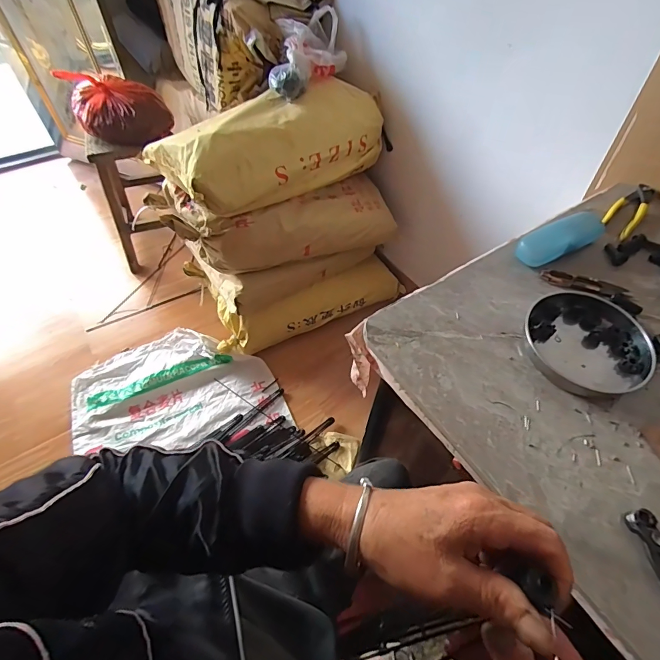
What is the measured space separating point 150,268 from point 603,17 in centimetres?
164.0

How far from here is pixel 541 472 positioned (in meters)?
0.39

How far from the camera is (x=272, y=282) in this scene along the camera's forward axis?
1.21 meters

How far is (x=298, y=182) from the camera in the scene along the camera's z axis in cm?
104.1

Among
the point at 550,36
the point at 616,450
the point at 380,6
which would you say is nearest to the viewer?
the point at 616,450

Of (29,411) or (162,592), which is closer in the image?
(162,592)

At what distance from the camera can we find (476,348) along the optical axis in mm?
470

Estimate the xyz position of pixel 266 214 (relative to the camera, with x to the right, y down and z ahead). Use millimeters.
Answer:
(-174, -319, 1049)

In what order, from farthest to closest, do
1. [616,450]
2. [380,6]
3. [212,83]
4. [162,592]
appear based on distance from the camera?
[212,83], [380,6], [616,450], [162,592]

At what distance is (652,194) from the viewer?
665 millimetres

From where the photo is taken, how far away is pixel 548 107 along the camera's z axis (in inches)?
36.97

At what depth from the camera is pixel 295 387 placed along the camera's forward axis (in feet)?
4.28

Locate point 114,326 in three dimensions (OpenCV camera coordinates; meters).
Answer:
(-0.835, -0.013, 1.479)

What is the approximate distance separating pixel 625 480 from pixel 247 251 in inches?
36.16

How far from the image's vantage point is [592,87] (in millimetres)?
866

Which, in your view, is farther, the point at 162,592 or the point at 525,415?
the point at 525,415

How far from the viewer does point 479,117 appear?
3.489ft

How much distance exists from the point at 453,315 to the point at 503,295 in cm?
8.7

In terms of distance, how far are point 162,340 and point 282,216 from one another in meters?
0.68

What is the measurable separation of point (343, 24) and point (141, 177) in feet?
3.73

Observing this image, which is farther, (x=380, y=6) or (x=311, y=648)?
(x=380, y=6)

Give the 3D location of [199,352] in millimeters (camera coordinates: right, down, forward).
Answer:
(-448, 76, 1314)

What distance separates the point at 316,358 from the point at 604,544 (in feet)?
3.44
